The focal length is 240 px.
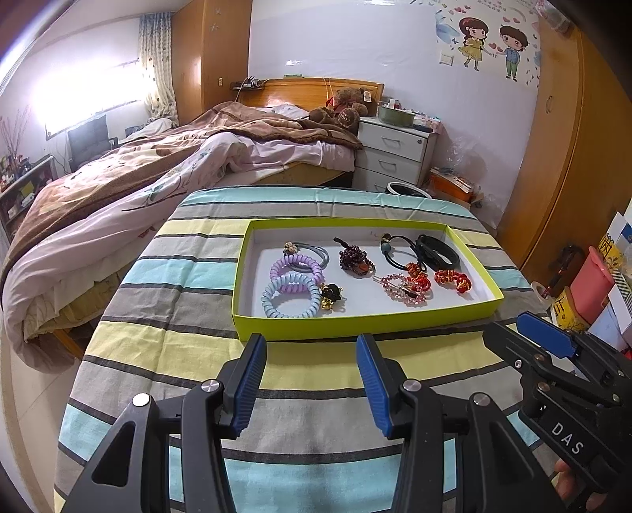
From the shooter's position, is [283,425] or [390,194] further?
[390,194]

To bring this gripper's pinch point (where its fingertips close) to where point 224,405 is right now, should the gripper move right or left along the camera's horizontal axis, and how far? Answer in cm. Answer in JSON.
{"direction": "left", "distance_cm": 3.0}

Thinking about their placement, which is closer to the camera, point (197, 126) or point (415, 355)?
point (415, 355)

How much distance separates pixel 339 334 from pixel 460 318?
0.132 meters

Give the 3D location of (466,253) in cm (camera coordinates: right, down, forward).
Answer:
(20.4, -3.0, 27.8)

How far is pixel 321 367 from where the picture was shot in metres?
0.188

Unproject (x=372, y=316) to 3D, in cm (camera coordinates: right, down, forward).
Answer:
(4.7, 3.2, 18.8)

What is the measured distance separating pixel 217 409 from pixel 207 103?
2.533 m

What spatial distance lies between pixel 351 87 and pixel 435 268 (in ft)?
5.172

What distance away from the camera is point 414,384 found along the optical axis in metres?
0.076

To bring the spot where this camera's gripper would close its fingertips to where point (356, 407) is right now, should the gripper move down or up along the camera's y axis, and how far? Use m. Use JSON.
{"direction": "down", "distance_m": 0.065}

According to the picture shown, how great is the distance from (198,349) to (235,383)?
132mm

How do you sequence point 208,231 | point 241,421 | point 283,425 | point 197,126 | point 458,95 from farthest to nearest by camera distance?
point 197,126 → point 458,95 → point 208,231 → point 283,425 → point 241,421

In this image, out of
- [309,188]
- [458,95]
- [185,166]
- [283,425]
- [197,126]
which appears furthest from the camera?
[197,126]

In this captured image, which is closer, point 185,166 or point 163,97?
point 185,166

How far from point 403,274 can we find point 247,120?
1.805 metres

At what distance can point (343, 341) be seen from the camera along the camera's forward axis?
8.17 inches

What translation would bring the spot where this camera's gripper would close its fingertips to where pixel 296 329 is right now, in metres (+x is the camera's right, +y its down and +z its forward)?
(-0.013, 0.008, 0.060)

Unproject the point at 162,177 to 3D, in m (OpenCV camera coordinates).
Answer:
(-0.455, -0.298, 0.586)

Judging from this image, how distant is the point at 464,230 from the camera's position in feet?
1.240

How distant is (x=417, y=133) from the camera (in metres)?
1.004

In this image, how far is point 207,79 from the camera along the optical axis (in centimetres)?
153.6

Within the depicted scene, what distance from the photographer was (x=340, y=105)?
1.279 metres

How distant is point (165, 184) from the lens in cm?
54.5

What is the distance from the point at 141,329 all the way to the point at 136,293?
56 mm

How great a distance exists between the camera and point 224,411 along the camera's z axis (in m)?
0.069

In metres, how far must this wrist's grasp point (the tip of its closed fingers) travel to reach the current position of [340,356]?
0.078
